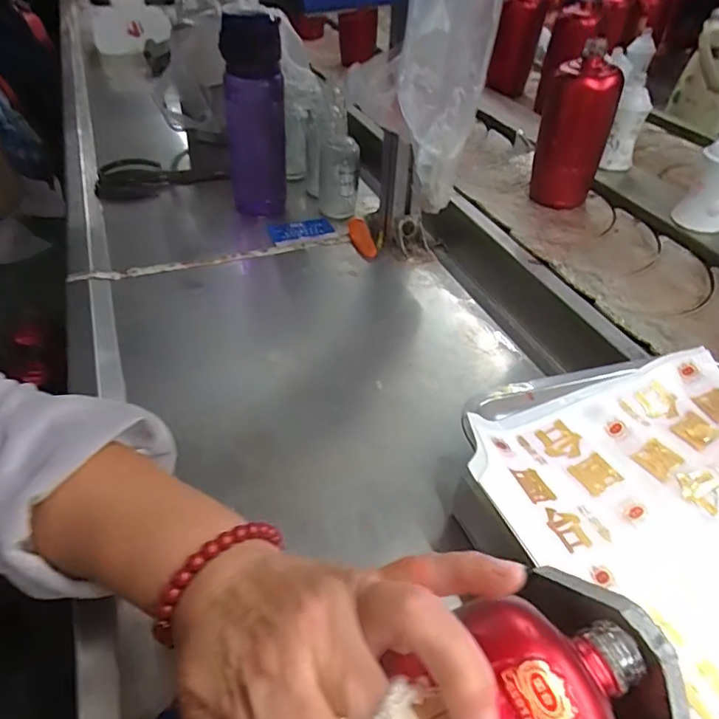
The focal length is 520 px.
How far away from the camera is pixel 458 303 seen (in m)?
0.586

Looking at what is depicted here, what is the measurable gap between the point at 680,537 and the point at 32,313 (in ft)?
2.927

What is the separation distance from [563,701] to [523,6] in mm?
1140

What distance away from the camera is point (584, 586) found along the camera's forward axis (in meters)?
0.240

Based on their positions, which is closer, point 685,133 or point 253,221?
point 253,221

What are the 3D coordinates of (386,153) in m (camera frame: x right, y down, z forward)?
(0.032, -0.242, 0.605)

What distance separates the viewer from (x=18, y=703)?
0.578m

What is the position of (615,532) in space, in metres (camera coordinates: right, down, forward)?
(0.162, 0.110, 0.328)

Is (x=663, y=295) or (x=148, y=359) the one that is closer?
(x=663, y=295)

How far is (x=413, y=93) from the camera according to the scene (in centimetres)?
41.3

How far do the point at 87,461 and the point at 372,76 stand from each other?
16.22 inches

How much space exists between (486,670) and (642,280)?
54.4cm

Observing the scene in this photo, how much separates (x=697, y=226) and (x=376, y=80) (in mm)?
438

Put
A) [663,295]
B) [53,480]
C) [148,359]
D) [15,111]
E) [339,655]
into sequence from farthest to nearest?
1. [15,111]
2. [148,359]
3. [663,295]
4. [53,480]
5. [339,655]

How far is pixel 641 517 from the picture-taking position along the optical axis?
338 mm

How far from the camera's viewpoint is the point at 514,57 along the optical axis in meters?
1.001

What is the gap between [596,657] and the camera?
208mm

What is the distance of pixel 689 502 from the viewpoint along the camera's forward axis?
13.79 inches

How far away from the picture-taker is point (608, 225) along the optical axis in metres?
0.682

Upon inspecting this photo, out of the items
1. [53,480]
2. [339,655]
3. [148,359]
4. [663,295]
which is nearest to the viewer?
[339,655]

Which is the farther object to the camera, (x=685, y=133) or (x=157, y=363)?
(x=685, y=133)

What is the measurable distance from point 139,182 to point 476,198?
1.631 ft

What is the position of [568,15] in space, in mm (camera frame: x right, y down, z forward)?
(358, -590, 885)
